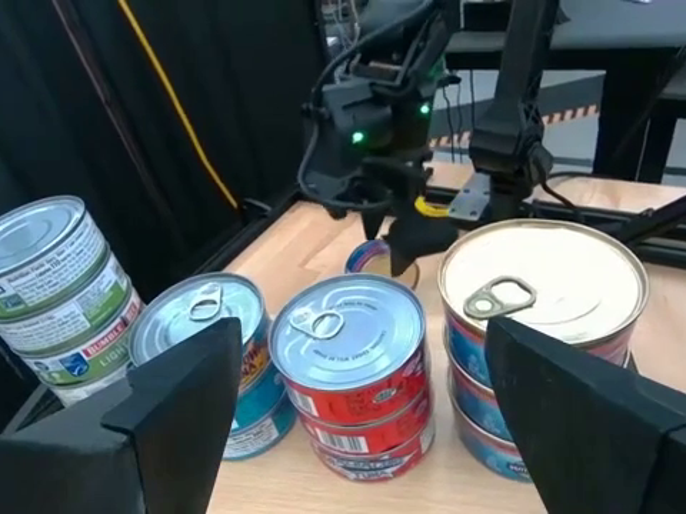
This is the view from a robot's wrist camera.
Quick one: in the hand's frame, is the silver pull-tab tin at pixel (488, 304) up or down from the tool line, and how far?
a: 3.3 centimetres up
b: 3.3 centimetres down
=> b: 3.3 centimetres down
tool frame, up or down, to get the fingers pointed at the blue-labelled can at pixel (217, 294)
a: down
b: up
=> a: down
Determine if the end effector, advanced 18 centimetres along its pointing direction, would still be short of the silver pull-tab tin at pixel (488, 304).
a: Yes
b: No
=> b: No
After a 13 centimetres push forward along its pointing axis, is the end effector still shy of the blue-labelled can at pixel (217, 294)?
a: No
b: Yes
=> b: Yes
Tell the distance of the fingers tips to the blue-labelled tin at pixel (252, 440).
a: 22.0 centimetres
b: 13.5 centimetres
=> a: 22.0 centimetres
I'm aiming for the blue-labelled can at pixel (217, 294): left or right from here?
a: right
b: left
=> b: left
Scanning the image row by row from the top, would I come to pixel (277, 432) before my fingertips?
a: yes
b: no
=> b: no
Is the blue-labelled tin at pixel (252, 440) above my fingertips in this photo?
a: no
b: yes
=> a: no
